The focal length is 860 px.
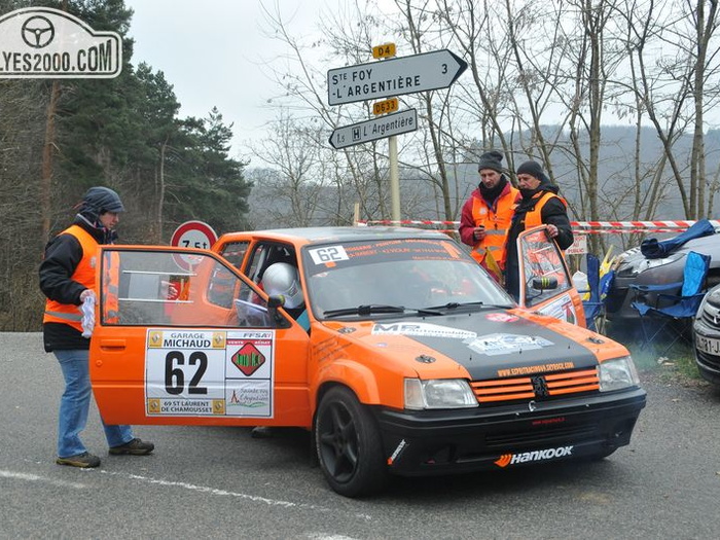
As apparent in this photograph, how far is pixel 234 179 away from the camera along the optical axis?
2081 inches

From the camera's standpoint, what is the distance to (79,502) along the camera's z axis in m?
5.01

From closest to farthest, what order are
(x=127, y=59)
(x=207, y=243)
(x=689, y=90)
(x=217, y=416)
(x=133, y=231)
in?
(x=217, y=416)
(x=207, y=243)
(x=689, y=90)
(x=127, y=59)
(x=133, y=231)

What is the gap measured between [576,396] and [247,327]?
83.6 inches

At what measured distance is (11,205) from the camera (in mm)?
28946

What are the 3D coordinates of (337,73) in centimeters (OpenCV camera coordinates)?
(-25, -222, 973)

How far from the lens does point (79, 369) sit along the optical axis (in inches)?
226

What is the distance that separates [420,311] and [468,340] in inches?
26.3

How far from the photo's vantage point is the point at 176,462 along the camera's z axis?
592cm

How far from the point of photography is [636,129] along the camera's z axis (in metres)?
20.2

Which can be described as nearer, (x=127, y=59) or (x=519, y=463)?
(x=519, y=463)

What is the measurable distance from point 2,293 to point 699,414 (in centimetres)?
2651

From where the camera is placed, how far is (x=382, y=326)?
5.22m

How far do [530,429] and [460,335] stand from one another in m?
0.69

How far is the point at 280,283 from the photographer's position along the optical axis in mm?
5989

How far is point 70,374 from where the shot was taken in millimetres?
5731

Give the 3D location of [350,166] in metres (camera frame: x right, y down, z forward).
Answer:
(-0.24, -2.53, 20.98)

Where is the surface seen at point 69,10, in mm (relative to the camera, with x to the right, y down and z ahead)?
(-10719, -9562, 31686)

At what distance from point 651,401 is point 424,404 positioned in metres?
3.66

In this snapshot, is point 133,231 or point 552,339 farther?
point 133,231

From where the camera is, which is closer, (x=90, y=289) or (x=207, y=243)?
(x=90, y=289)

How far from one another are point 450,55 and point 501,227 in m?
2.38

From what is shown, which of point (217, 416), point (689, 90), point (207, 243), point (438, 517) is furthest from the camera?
point (689, 90)
